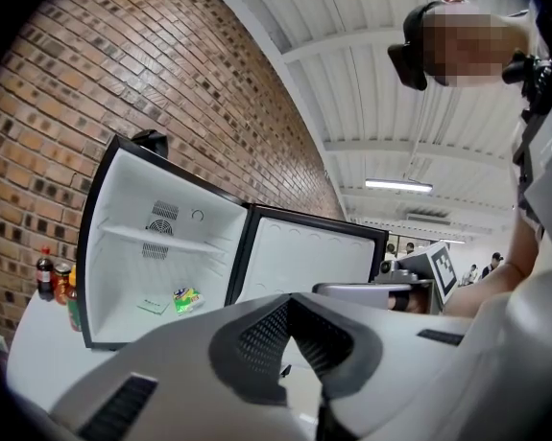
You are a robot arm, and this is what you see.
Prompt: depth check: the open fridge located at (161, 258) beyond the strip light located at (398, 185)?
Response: No.

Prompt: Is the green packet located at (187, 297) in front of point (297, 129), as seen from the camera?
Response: Yes.

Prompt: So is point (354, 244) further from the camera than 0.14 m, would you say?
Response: Yes.

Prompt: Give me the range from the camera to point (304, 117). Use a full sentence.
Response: The distance between the lens and point (304, 117) is 1.33 m.

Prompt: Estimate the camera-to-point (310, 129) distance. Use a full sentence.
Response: Seen from the camera, point (310, 129) lies at a depth of 1.47 m.

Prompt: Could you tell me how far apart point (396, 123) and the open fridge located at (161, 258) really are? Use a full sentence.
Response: The 3D distance between point (396, 123) and the open fridge located at (161, 258) comes to 2.28 m.

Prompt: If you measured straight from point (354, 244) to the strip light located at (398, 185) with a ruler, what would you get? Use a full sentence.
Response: Measured point to point, point (354, 244) and the strip light located at (398, 185) are 2.06 m apart.

